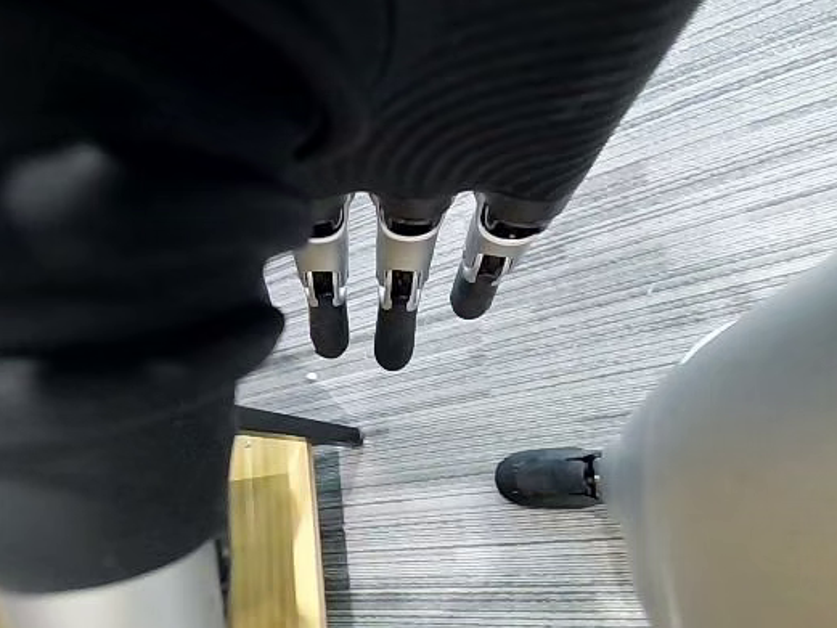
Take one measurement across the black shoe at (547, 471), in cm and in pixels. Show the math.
Real size ≈ 6.4 cm
Edges: (547, 448), (547, 508)
Size in the image = 508 − 448 = 60 px
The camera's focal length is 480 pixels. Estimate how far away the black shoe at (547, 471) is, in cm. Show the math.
Distance from the camera = focal length × real size / size in the image = 480 × 6.4 / 60 = 51.2 cm
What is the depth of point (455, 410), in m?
0.601
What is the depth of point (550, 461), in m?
0.516
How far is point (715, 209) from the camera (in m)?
0.506
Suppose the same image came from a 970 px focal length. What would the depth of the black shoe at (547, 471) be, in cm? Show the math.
Distance from the camera = focal length × real size / size in the image = 970 × 6.4 / 60 = 103.5 cm
